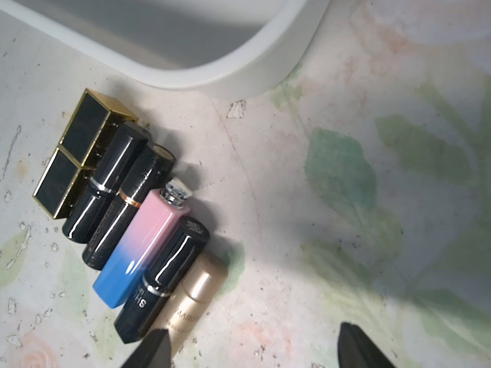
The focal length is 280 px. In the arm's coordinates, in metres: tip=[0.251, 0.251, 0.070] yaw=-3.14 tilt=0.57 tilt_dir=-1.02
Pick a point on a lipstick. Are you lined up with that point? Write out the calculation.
Lipstick: at (168, 268)
Spot straight below the gripper: (282, 282)
Offset right in the image ≈ -0.058 m
Offset up in the image ≈ 0.007 m
Image right, in the arm's axes = (cos(yaw), sin(yaw)) = (cos(-3.14), sin(-3.14)) = (-1.000, -0.002)
Image up, in the arm's axes = (-sin(yaw), cos(yaw)) = (0.002, -1.000)
Move = offset right × image right + offset up × image up = -0.058 × (-1.000, -0.002) + 0.007 × (0.002, -1.000) = (0.058, -0.007) m
Goal = tip + move = (0.251, 0.251) + (0.058, -0.007) = (0.309, 0.244) m
Distance to move = √(0.058² + (-0.007)²) = 0.058 m
Lined up (within 0.02 m)? 0.058 ≥ 0.02, so no
